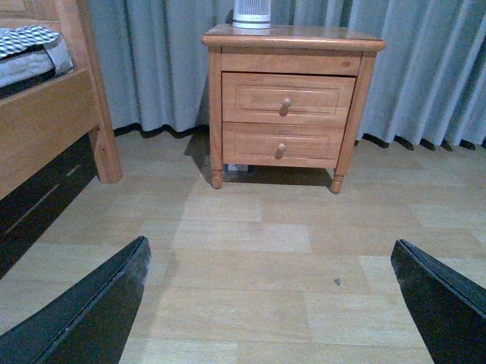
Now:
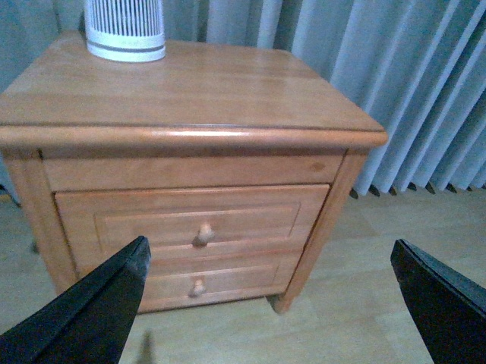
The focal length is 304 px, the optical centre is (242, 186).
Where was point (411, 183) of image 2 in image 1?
out of view
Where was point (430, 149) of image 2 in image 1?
out of view
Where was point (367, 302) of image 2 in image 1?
hidden
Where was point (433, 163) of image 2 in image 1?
out of view
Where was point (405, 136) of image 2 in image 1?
out of view
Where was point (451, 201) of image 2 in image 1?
out of view
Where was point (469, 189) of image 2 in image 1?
out of view
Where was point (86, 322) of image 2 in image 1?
on the gripper
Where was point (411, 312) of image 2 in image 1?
on the gripper
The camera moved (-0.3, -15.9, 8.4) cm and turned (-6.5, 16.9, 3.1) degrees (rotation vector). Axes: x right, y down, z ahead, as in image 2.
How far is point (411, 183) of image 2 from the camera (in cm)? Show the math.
Match in image 1: out of view, so can't triangulate
Depth ≈ 130.0 cm
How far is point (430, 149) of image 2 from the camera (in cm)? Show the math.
Match in image 1: out of view, so can't triangulate
Depth ≈ 110.0 cm
